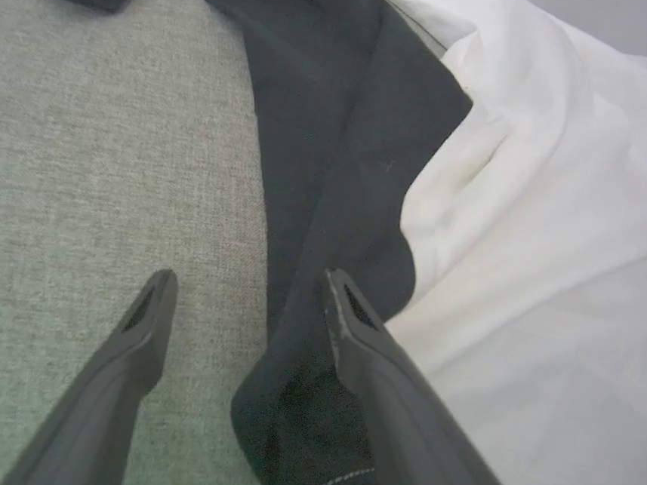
Now find how far the spot at pixel column 36, row 149 is from the spot at pixel column 158, row 201. Report lengths in centimeters. Roughly is fine. Answer in a sentence.
Answer: A straight line from the spot at pixel column 158, row 201 to the spot at pixel column 36, row 149 would be 4 centimeters long.
distance from camera to the spot at pixel column 102, row 190 in centimeters? Roughly is fine. Answer in a sentence.
Answer: The camera is separated from the spot at pixel column 102, row 190 by 11 centimeters.
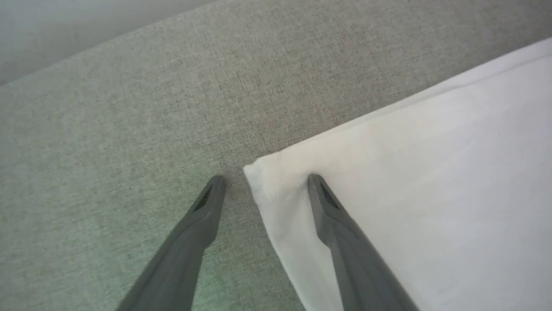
Now find how far the spot at pixel column 117, row 191 is from the spot at pixel column 264, row 55. Report lengths in centimeters. Roughly is fine. Answer in a sentence.
Answer: A straight line from the spot at pixel column 264, row 55 to the spot at pixel column 117, row 191 would be 10 centimeters long.
distance from camera to the spot at pixel column 206, row 266 in centimeters? Roughly is fine. Answer in a sentence.
Answer: The camera is separated from the spot at pixel column 206, row 266 by 10 centimeters.
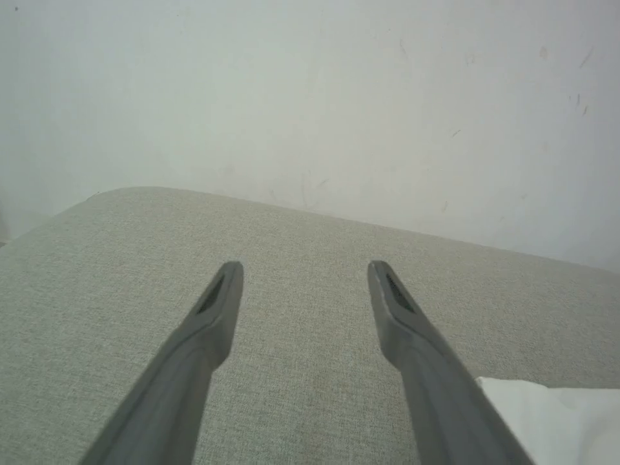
Now find how far the spot at pixel column 436, row 294 is from the spot at pixel column 325, row 217. Report lengths in centimeters. Roughly is fine. Answer in a sentence.
Answer: A straight line from the spot at pixel column 325, row 217 to the spot at pixel column 436, row 294 would be 19 centimeters long.
distance from camera to the spot at pixel column 94, row 417 in centimeters? Roughly is fine. Answer in a sentence.
Answer: The camera is separated from the spot at pixel column 94, row 417 by 18 centimeters.
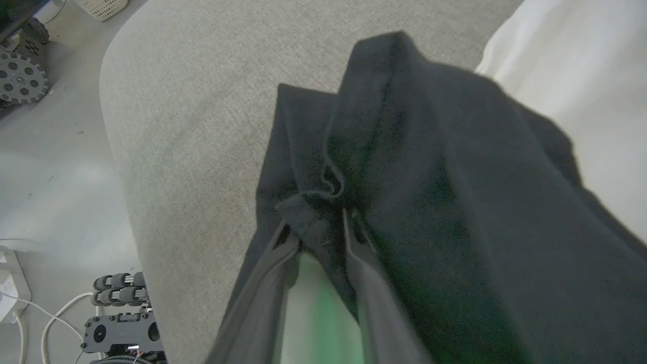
Now find how far the spot at pixel column 134, row 35 is from the spot at pixel column 195, row 50. Report lengths in centimeters. Roughly is fine. Answer in a sentence.
Answer: A straight line from the spot at pixel column 195, row 50 to the spot at pixel column 134, row 35 would be 10 centimeters long.
distance from camera to the spot at pixel column 298, row 141 in centimeters? Roughly is fine. Answer in a sentence.
Answer: The camera is separated from the spot at pixel column 298, row 141 by 11 centimeters.
